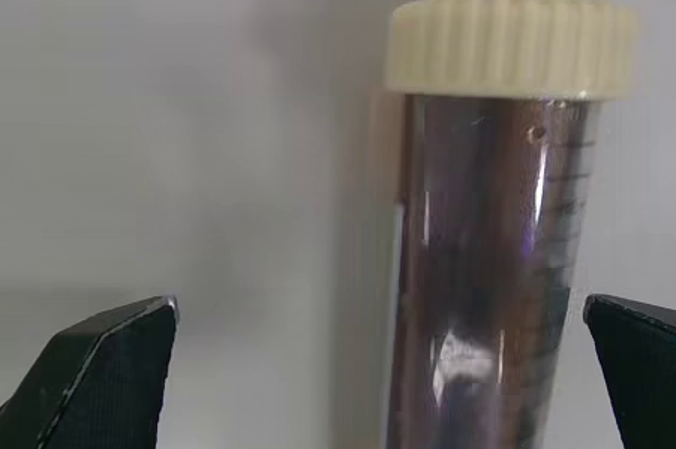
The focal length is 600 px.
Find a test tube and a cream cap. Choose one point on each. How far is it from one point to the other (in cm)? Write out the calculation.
Test tube: at (502, 77), depth ≈ 8.3 cm
Cream cap: at (535, 47), depth ≈ 8.1 cm
Difference in the image plane ≈ 0.5 cm
Depth difference = 8.3 - 8.1 = 0.2 cm
Total distance = √(difference in the image plane² + depth difference²) = √(0.5² + 0.2²) = 0.5 cm
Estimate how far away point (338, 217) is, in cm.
11.1
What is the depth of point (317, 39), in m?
0.10
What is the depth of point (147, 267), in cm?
10.9
